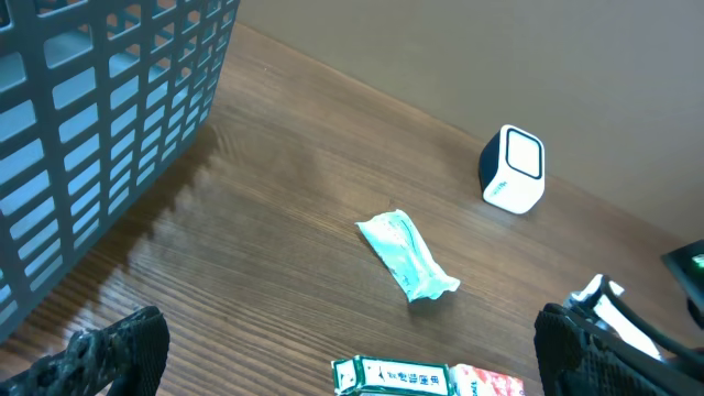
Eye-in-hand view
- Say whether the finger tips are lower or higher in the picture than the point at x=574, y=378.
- Higher
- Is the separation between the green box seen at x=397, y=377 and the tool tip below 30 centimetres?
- Yes
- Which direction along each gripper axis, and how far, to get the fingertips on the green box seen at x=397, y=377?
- 3.9 centimetres to the right, 20.3 centimetres down, 13.8 centimetres forward
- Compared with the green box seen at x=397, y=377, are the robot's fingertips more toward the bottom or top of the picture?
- Top
